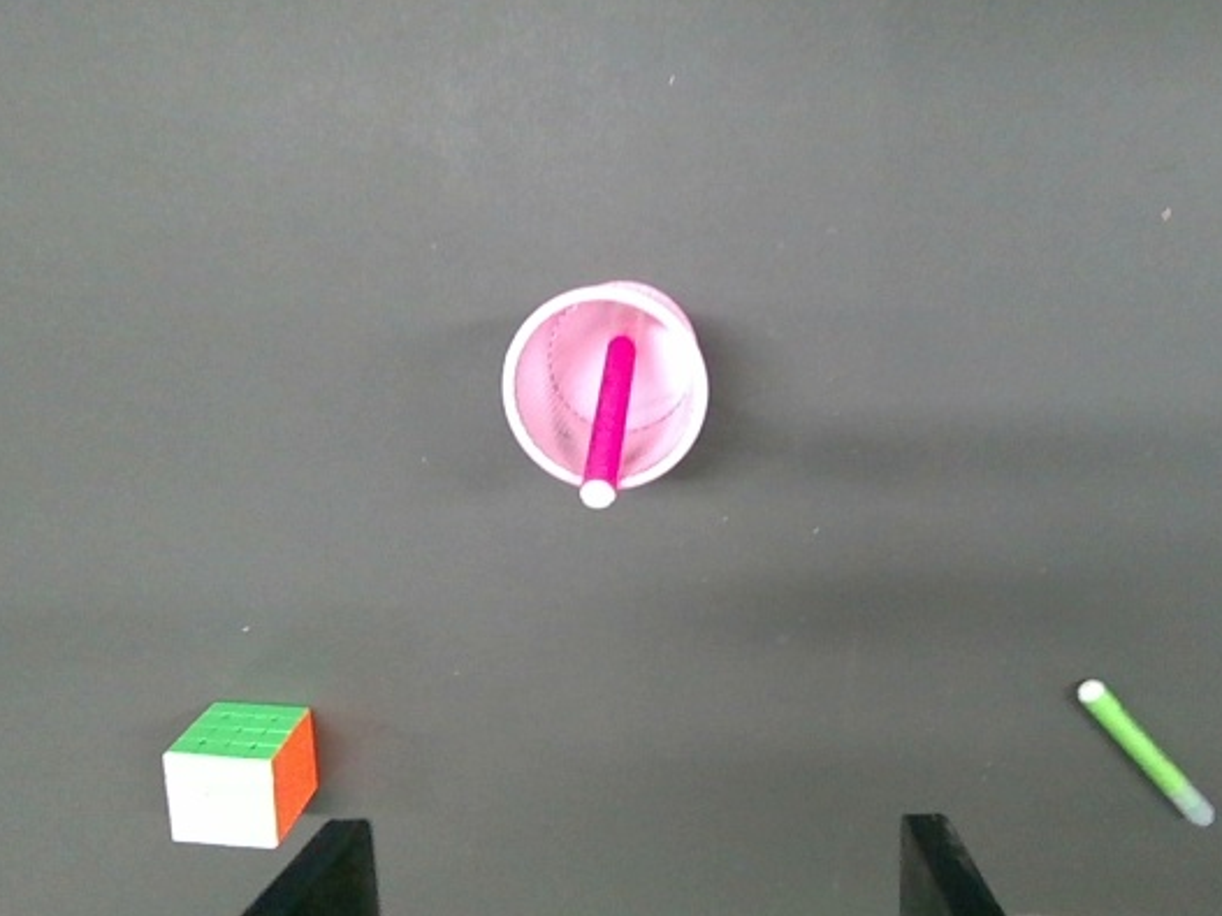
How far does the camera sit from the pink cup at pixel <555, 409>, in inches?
18.6
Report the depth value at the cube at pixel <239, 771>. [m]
0.506
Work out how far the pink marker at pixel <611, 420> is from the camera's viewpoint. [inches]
16.3
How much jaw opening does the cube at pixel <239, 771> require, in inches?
3.3
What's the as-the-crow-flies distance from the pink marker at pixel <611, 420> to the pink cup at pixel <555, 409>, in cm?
6.8
